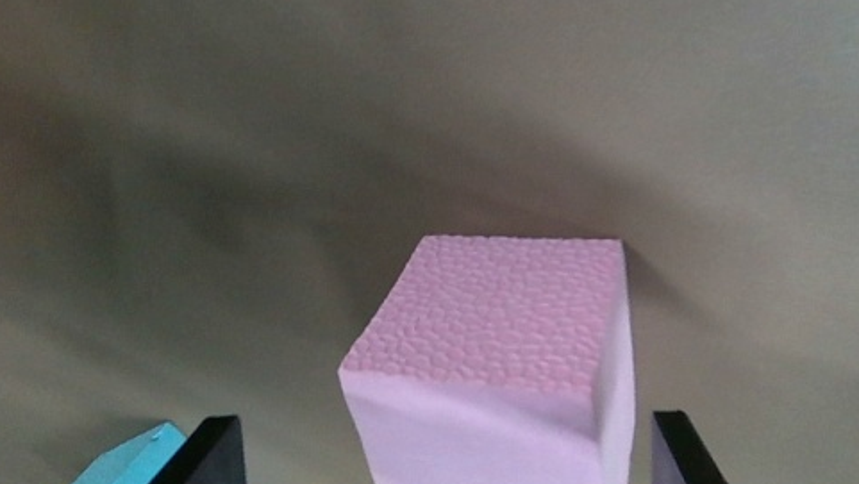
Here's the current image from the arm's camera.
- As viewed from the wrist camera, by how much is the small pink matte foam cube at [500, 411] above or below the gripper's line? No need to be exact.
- Up 12 millimeters.
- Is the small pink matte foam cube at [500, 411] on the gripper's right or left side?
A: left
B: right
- B
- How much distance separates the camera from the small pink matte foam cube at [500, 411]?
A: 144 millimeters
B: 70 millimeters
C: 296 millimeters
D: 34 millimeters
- A
